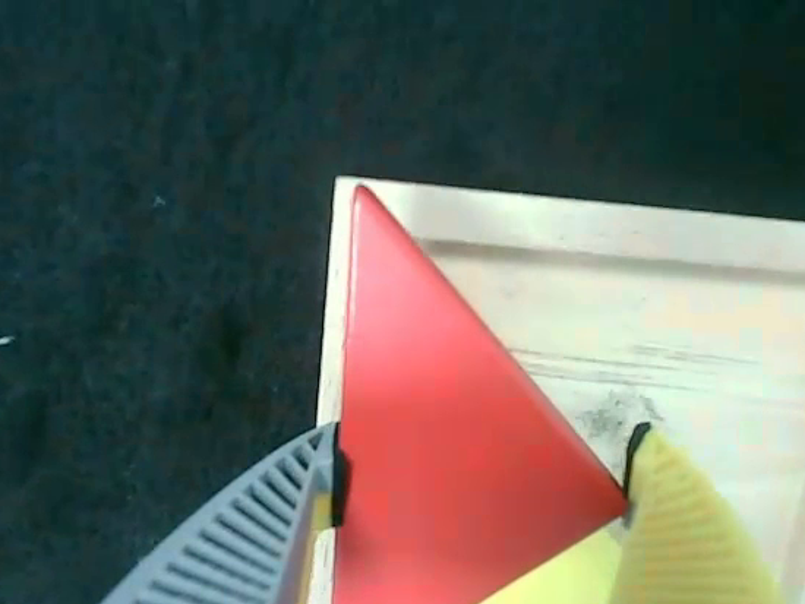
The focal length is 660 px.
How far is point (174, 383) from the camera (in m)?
0.13
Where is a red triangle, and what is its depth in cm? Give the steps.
Location: (422, 511)
Endpoints: (339, 437), (587, 447)
Span in pixels = sqrt((587 - 339)**2 + (447 - 437)**2) = 248 px
Actual span ~ 4.4 cm
Distance from the camera = focal length * actual span / span in pixels = 660 * 4.4 / 248 = 11.7 cm
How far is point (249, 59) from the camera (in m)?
0.12
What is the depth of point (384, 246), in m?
0.11
